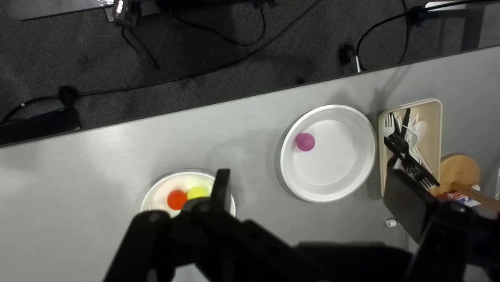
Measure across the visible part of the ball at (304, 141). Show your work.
Physical size: about 4.0 cm
Opposite edges: (295, 141), (315, 141)
Apparent size = 315 - 295 = 20 px
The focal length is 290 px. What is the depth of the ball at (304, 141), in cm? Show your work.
Distance = focal length * physical size / apparent size = 290 * 4.0 / 20 = 58.0 cm
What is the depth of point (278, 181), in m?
0.65
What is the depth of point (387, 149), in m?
0.66
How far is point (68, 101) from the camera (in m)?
1.14
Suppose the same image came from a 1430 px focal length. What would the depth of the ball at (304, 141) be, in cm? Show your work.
Distance = focal length * physical size / apparent size = 1430 * 4.0 / 20 = 286.0 cm
